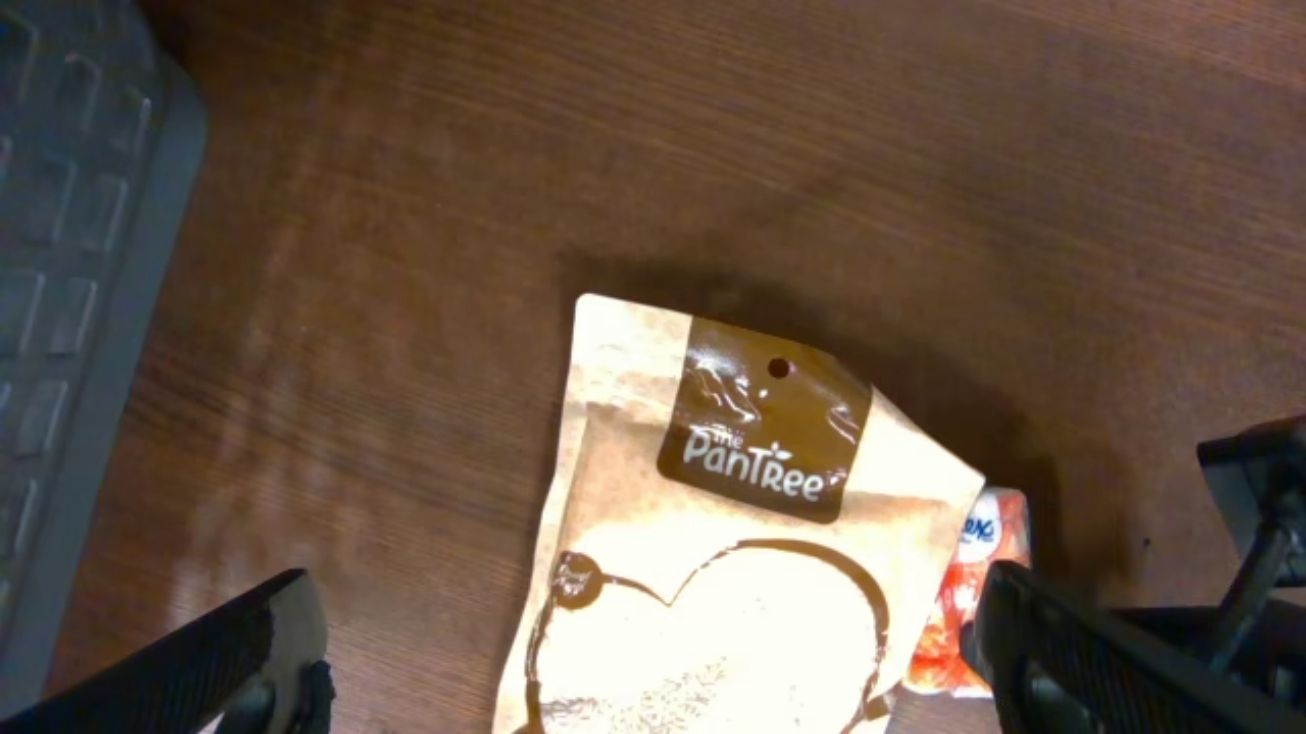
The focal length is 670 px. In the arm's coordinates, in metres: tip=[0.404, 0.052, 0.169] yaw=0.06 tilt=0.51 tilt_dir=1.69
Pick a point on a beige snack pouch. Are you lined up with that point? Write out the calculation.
Beige snack pouch: at (760, 502)
Going straight down, the gripper lands at: (666, 479)
Gap right in the image ≈ 0.035 m
Gap up in the image ≈ -0.008 m
Image right, in the arm's axes = (cos(yaw), sin(yaw)) = (cos(0.06), sin(0.06)) = (0.998, 0.060)
Image up, in the arm's axes = (-sin(yaw), cos(yaw)) = (-0.060, 0.998)
Move = gap right × image right + gap up × image up = 0.035 × (0.998, 0.060) + (-0.008) × (-0.060, 0.998) = (0.035, -0.006) m
Goal = tip + move = (0.404, 0.052) + (0.035, -0.006) = (0.439, 0.046) m
Length of the move = √(0.035² + (-0.006)²) = 0.036 m
Lined up (within 0.02 m)? 0.036 ≥ 0.02, so no
